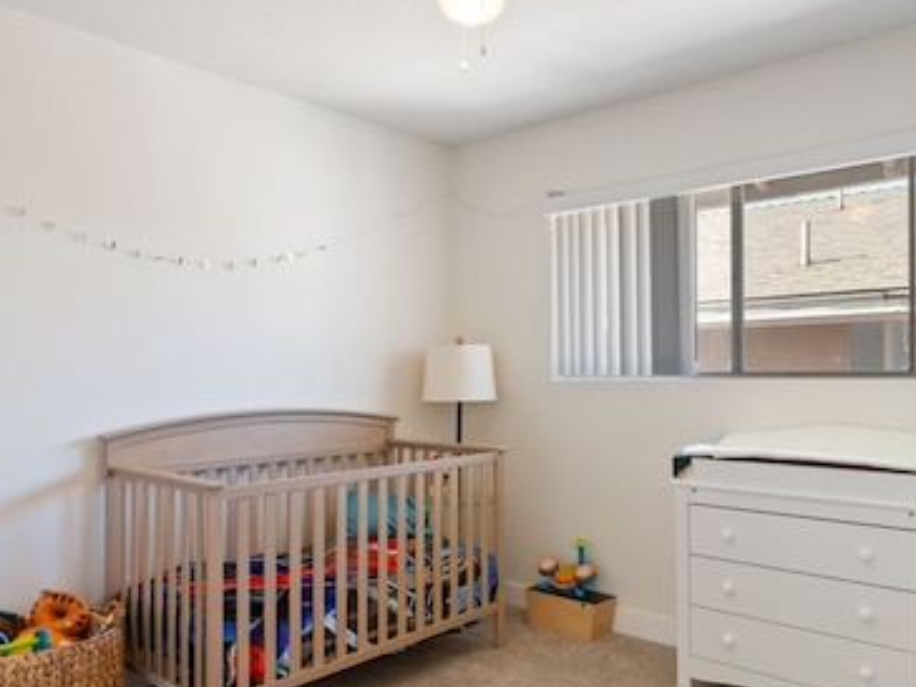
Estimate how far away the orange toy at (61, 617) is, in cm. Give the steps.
Edge pixels: (25, 618), (99, 618)
Real size: about 22.4 cm
Size in the image = 99 - 25 = 74 px
Focal length: about 760 px
Distance from the camera = focal length * real size / size in the image = 760 * 22.4 / 74 = 230.1 cm
